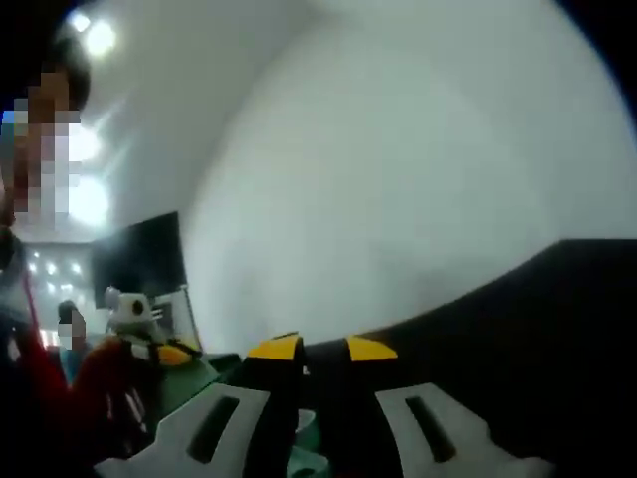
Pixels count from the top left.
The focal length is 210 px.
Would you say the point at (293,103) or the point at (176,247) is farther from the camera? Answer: the point at (293,103)
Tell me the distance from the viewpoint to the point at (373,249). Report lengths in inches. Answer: approx. 25.8 in
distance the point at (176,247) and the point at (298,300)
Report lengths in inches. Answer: approx. 23.2 in
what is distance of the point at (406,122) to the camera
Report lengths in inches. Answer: approx. 21.8 in
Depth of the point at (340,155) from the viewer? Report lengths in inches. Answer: approx. 28.6 in
